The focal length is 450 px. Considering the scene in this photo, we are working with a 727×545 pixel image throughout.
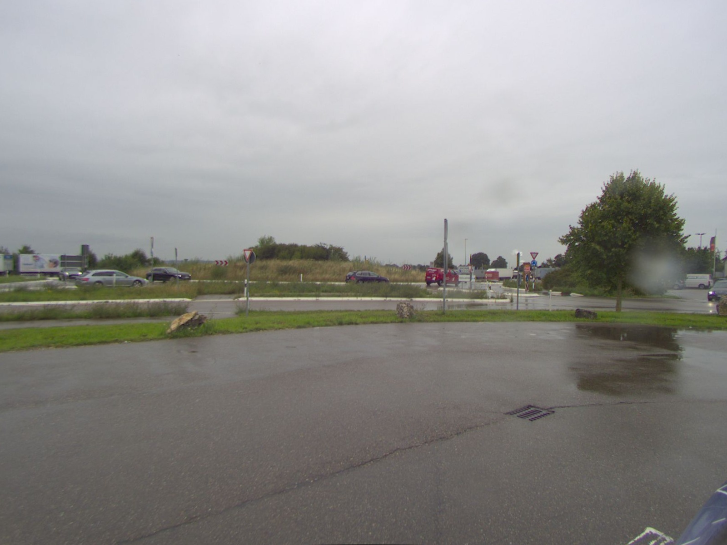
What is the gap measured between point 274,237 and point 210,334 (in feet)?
215

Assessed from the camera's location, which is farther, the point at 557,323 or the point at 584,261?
the point at 584,261

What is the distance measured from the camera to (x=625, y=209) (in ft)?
57.5

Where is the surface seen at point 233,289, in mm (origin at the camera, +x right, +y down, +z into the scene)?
(-9435, 1192, 32941)

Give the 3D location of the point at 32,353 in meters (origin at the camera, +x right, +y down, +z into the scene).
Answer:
(-5.22, 1.23, 7.18)

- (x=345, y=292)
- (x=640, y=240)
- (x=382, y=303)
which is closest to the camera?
(x=640, y=240)

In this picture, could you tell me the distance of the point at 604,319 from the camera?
43.4 ft

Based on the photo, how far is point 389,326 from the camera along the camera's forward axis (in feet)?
35.1

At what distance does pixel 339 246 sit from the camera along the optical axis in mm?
66503

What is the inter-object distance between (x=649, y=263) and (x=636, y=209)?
2284 mm

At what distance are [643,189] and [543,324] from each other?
30.7 ft

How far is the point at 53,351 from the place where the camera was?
7.31 metres

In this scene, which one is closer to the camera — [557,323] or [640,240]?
[557,323]

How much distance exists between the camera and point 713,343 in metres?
9.23

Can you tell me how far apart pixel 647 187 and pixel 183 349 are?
17571 mm

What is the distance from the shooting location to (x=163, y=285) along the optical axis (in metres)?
33.4

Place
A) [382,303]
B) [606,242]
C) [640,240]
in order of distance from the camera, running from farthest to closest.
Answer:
[382,303]
[606,242]
[640,240]

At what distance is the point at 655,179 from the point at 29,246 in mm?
92523

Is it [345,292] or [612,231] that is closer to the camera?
[612,231]

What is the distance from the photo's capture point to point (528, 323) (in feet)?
39.4

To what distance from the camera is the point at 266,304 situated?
1057 inches

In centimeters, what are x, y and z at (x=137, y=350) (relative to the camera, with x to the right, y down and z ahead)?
(-373, 125, 752)

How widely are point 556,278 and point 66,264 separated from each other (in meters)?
47.0
